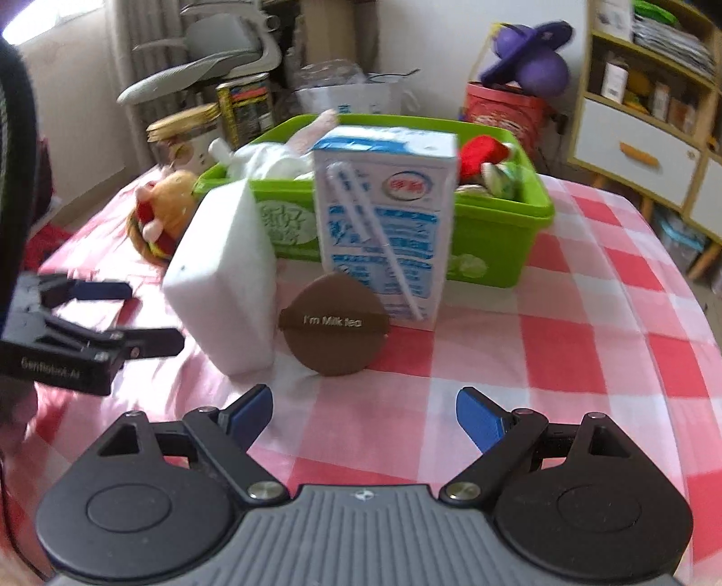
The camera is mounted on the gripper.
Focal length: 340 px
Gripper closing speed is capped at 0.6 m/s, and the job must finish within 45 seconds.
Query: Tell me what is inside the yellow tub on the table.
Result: The tub on the table is green, not yellow, and it holds an assortment of items, including something white and something red.
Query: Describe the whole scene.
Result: A table with a red and white checked cloth holds a round brown item, a blue and white box and a tub full of assorted things. Black gripper parts reach in from the lower edge. Behind the table are a chair, a red bucket and a shelf unit with drawers.
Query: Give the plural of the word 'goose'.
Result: Geese
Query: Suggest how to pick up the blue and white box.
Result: Grip its opposite sides gently and lift straight up.
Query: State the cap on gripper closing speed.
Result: 0.6 m/s
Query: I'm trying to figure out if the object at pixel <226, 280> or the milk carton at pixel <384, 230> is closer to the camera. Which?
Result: The object at pixel <226, 280>.
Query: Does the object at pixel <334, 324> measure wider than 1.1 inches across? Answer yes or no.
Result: Yes.
